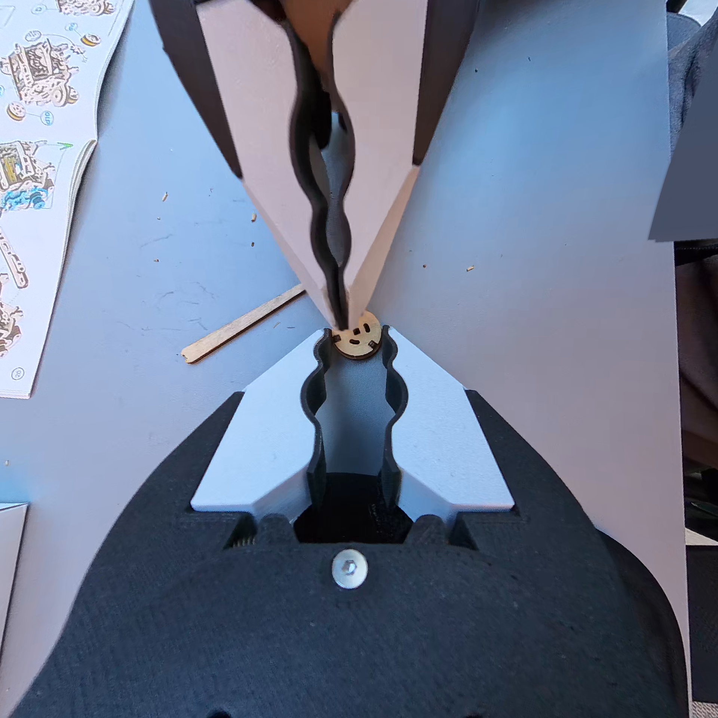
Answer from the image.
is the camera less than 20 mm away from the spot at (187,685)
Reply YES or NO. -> NO
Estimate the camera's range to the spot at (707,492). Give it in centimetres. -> around 37.6 cm
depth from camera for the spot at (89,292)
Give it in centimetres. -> around 16.4 cm
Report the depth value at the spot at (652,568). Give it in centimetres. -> around 13.2 cm
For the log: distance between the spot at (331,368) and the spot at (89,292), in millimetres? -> around 139 mm
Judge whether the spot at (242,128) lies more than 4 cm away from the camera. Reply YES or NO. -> YES
